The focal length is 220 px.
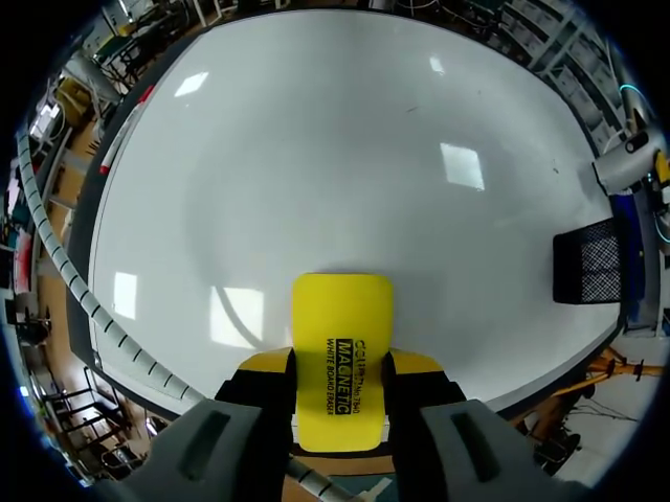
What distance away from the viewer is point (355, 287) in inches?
4.00

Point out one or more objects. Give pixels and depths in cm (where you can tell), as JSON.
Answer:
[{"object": "eraser", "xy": [342, 357], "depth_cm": 9.4}, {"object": "holder", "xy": [588, 263]}, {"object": "board", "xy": [335, 157], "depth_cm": 14.8}]

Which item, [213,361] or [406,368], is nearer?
[406,368]

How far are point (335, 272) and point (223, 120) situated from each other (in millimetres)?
167

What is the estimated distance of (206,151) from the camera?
5.70 inches

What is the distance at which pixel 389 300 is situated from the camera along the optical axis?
0.101m

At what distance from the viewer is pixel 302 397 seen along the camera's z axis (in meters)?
0.089

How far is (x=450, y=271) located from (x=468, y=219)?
0.146 feet

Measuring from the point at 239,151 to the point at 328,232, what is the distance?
0.098 metres

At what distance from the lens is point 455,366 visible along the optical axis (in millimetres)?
129

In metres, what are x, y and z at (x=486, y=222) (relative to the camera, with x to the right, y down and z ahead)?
(0.116, -0.027, 0.146)

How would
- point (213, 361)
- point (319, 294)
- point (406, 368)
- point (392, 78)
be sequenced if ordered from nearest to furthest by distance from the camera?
1. point (406, 368)
2. point (319, 294)
3. point (213, 361)
4. point (392, 78)

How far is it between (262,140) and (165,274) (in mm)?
127

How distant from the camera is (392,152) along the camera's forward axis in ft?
0.495

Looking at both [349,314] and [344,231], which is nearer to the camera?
[349,314]

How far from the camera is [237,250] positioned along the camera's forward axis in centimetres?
13.4

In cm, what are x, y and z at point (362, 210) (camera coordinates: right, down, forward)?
(1.5, -3.0, 14.2)

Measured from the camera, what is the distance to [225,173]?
0.467ft
